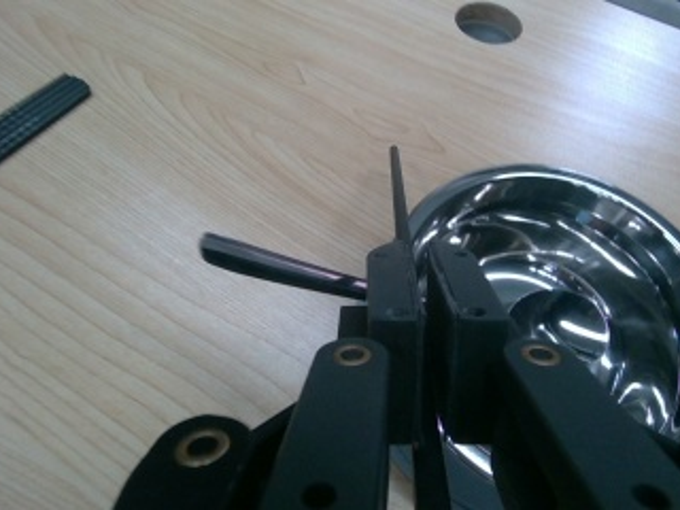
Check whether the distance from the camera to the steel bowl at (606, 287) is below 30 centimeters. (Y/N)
Y
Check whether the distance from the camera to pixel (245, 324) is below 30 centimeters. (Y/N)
Y
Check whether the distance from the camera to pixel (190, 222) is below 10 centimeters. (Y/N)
N
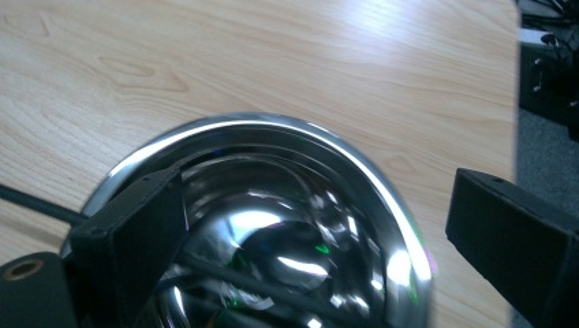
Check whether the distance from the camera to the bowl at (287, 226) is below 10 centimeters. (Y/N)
N
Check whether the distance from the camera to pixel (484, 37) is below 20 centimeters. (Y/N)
N
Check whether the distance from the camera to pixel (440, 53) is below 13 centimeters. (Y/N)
N
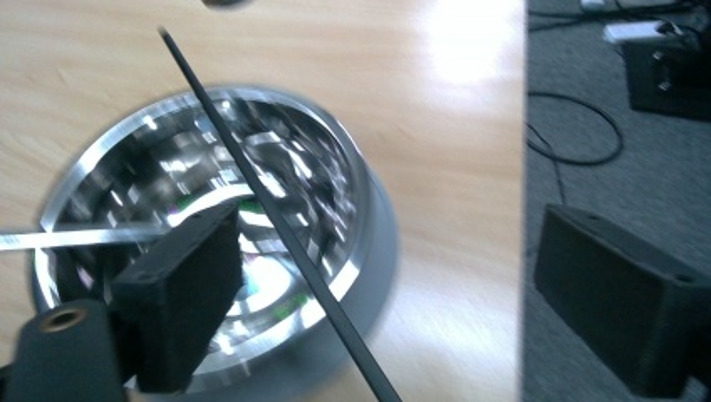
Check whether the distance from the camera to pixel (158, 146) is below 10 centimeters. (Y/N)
N
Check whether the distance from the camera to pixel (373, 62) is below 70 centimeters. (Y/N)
Y
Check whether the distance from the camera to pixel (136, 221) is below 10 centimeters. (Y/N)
N
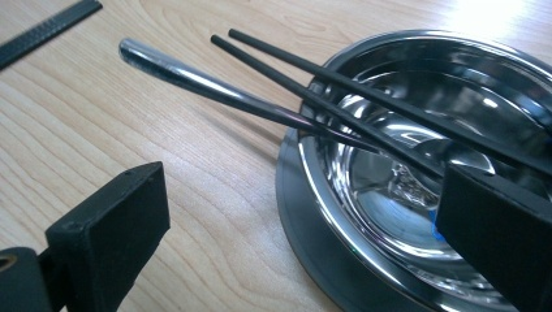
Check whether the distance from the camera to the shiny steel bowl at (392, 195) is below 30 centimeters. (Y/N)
Y
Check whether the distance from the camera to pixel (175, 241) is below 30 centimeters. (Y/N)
Y
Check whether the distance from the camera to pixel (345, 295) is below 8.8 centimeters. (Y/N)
N
